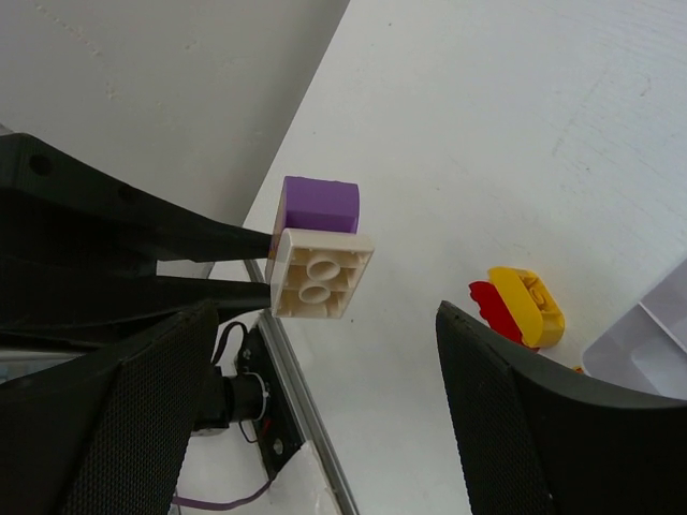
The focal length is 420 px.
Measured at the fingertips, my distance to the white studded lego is 1 in.
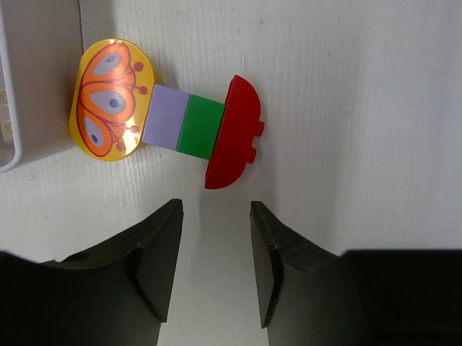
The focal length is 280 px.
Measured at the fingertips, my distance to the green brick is 2 in.
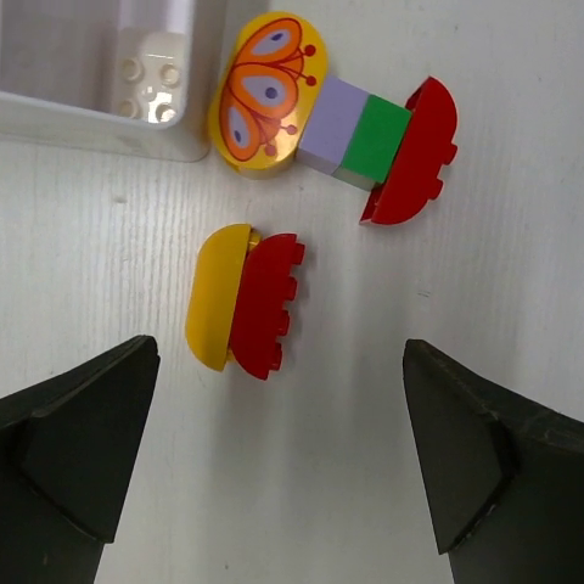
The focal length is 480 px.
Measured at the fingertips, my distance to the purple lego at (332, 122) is 4 in.
